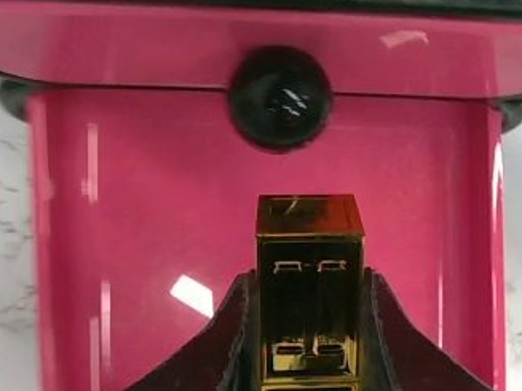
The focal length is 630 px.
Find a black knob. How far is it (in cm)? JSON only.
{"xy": [280, 94], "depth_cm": 17.1}
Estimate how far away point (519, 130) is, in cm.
35.2
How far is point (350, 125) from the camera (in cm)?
26.0
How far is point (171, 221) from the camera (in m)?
0.258
